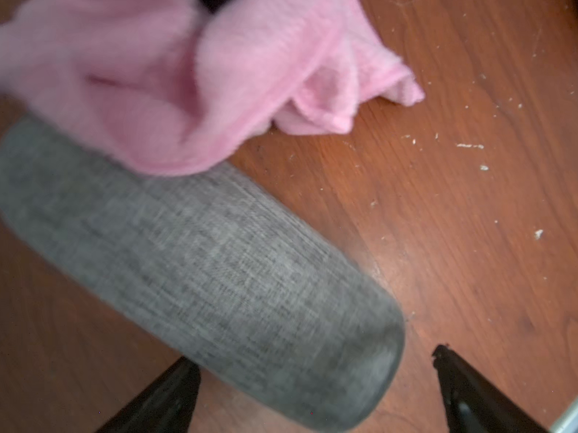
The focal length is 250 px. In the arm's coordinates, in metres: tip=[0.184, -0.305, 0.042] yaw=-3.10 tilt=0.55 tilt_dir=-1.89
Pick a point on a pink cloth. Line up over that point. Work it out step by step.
Pink cloth: pixel (202, 70)
Spot straight below the gripper: (320, 352)
Error right in the image ≈ -0.039 m
Error up in the image ≈ 0.090 m
Image right, in the arm's axes = (cos(yaw), sin(yaw)) = (cos(-3.10), sin(-3.10)) = (-0.999, -0.042)
Image up, in the arm's axes = (-sin(yaw), cos(yaw)) = (0.042, -0.999)
Move = error right × image right + error up × image up = -0.039 × (-0.999, -0.042) + 0.090 × (0.042, -0.999) = (0.043, -0.088) m
New position = tip + move = (0.184, -0.305) + (0.043, -0.088) = (0.227, -0.393) m
Distance to move = √(0.043² + (-0.088)²) = 0.098 m
Lined up to begin with (within 0.02 m)? 0.098 ≥ 0.02, so no
